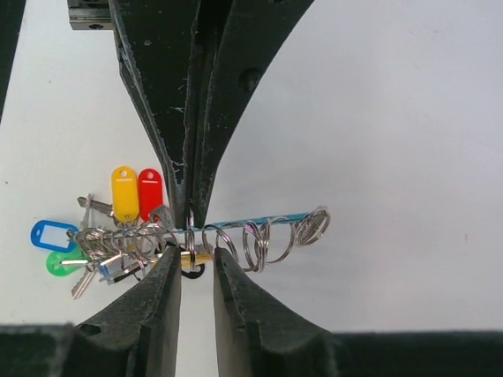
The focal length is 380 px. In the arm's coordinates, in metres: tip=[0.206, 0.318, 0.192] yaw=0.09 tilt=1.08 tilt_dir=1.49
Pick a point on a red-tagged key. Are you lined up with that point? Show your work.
Red-tagged key: pixel (149, 178)
Going straight down, the gripper lands at: (132, 266)
Gap right in the image ≈ 0.013 m
Gap up in the image ≈ 0.078 m
Image right, in the arm's axes = (cos(yaw), sin(yaw)) = (cos(0.09), sin(0.09)) = (0.996, 0.090)
Image up, in the arm's axes = (-sin(yaw), cos(yaw)) = (-0.090, 0.996)
Move = gap right · image right + gap up · image up = 0.013 · (0.996, 0.090) + 0.078 · (-0.090, 0.996) = (0.006, 0.079) m
Target = tip + move = (0.206, 0.318) + (0.006, 0.079) = (0.212, 0.397) m
Distance to move = √(0.006² + 0.079²) = 0.079 m
Lined up (within 0.02 m)? 0.079 ≥ 0.02, so no
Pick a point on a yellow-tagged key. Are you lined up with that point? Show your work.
Yellow-tagged key: pixel (126, 211)
Going straight down, the gripper lands at: (132, 266)
Gap right in the image ≈ -0.007 m
Gap up in the image ≈ 0.047 m
Image right, in the arm's axes = (cos(yaw), sin(yaw)) = (cos(0.09), sin(0.09)) = (0.996, 0.090)
Image up, in the arm's axes = (-sin(yaw), cos(yaw)) = (-0.090, 0.996)
Move = gap right · image right + gap up · image up = -0.007 · (0.996, 0.090) + 0.047 · (-0.090, 0.996) = (-0.011, 0.046) m
Target = tip + move = (0.206, 0.318) + (-0.011, 0.046) = (0.195, 0.364) m
Distance to move = √((-0.011)² + 0.046²) = 0.047 m
Lined up (within 0.02 m)? 0.047 ≥ 0.02, so no
